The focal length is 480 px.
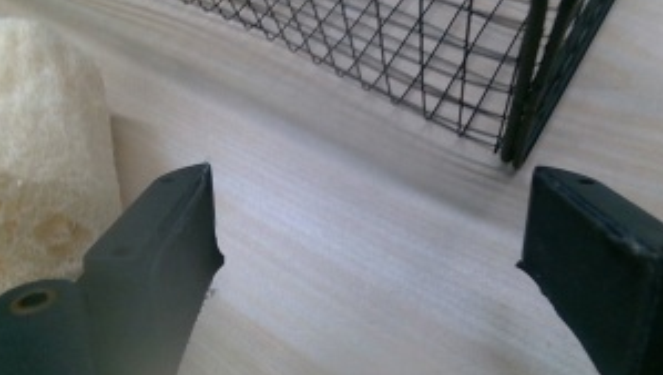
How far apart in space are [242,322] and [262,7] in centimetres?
14.0

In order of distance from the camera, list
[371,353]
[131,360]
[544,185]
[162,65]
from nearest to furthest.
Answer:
[131,360] < [544,185] < [371,353] < [162,65]

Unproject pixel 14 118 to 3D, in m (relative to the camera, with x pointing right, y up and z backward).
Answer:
(-0.094, 0.020, -0.140)

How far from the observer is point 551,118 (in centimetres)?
16.4

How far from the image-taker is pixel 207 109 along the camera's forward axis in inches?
7.78

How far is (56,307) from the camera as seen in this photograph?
0.063 meters

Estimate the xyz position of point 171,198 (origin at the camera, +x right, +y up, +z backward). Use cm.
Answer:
(-2.8, -0.2, -8.5)

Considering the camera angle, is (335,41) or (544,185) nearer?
(544,185)

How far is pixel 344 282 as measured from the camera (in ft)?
0.504

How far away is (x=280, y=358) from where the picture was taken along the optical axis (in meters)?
0.147

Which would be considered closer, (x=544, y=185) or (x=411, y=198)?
(x=544, y=185)

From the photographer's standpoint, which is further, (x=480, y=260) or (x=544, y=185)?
(x=480, y=260)

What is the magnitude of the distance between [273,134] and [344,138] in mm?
28

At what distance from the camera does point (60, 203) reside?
0.141 m

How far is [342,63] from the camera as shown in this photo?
7.61 inches

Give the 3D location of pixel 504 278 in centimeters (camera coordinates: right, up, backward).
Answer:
(5.1, -2.7, -14.4)

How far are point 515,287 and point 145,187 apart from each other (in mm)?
136

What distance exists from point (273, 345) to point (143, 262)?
0.090 m

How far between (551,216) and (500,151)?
0.248ft

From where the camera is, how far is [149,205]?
0.083 meters

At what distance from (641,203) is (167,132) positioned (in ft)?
0.562

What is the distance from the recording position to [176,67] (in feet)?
0.696

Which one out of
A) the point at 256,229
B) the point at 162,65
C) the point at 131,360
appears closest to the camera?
the point at 131,360
